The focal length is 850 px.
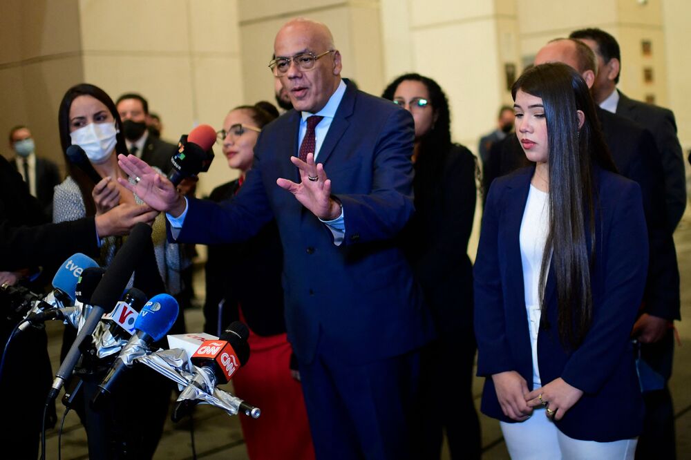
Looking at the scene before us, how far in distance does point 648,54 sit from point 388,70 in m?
5.06

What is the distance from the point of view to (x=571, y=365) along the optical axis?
2.51 m

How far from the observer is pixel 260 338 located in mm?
3832

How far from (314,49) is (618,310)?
4.48 ft

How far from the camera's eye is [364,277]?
2.97 metres

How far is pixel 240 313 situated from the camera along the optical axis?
12.9 ft

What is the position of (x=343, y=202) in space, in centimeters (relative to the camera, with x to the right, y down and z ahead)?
(-1, -8, 261)

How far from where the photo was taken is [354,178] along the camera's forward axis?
2.94m

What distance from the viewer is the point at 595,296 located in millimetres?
2559

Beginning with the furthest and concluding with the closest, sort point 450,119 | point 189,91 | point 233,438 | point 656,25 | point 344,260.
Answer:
point 656,25, point 189,91, point 233,438, point 450,119, point 344,260

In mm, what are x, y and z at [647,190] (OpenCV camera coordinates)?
(1133, -149, 3189)

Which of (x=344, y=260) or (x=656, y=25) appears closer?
(x=344, y=260)

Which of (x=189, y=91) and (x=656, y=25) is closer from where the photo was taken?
(x=189, y=91)

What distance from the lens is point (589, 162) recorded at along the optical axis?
2574 mm

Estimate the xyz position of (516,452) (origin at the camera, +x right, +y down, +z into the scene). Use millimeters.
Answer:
(542, 704, 2691)

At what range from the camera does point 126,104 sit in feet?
22.9

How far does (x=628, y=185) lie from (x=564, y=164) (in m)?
0.20

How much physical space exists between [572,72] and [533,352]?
0.87m

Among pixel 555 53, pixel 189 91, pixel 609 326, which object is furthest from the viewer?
pixel 189 91

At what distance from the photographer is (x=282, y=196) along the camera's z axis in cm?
308

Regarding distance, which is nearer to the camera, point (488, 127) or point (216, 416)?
point (216, 416)

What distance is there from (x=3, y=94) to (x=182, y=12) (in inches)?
167

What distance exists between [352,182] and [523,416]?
961 millimetres
